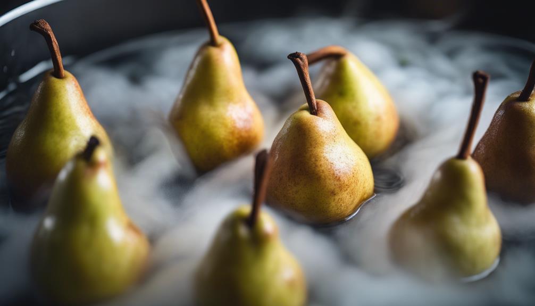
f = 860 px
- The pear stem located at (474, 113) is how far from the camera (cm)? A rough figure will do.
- Looks like 44 cm.
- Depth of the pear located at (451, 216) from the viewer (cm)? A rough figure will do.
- 46 cm.
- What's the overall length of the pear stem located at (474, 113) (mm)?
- Roughly 46 mm.
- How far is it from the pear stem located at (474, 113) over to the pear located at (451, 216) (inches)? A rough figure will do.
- About 2 in, straight-line.
